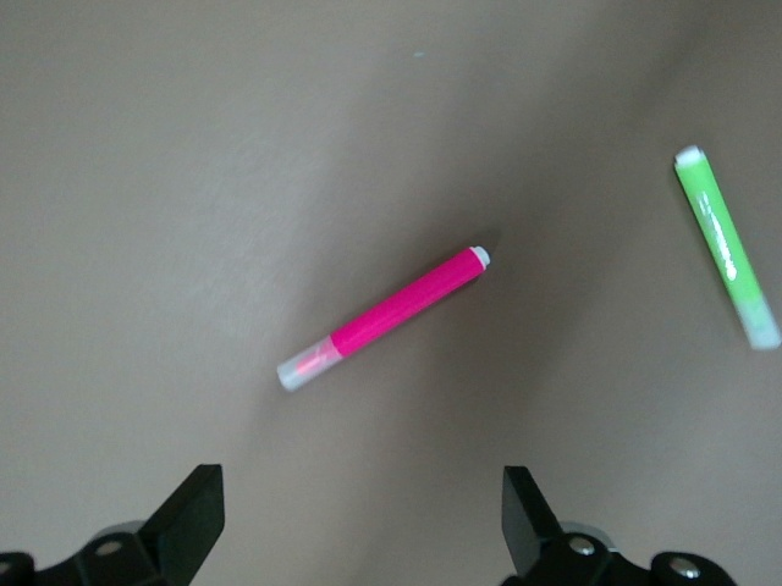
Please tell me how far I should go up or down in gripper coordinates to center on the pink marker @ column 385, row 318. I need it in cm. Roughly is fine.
up 4
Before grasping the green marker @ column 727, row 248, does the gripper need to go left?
No.
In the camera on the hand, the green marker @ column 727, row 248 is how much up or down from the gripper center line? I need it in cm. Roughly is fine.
up 8
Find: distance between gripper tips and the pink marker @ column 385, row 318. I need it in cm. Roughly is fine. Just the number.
10
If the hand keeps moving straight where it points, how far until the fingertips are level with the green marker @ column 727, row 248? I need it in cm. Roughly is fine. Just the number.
10
